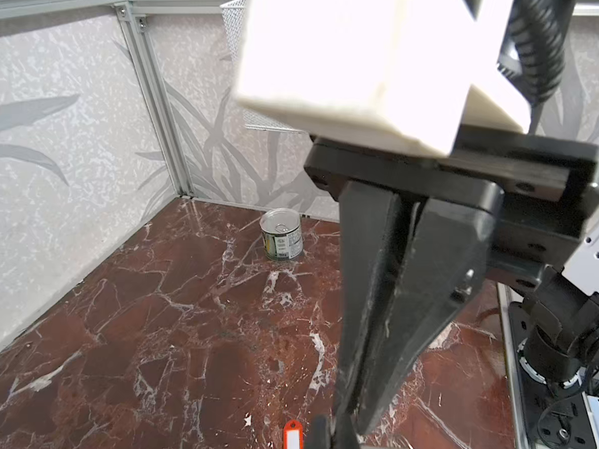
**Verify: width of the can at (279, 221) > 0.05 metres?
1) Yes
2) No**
1) Yes

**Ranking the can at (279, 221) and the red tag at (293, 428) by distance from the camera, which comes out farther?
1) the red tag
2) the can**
2) the can

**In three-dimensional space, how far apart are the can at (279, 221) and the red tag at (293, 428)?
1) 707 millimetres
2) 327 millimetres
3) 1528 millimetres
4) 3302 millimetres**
2) 327 millimetres

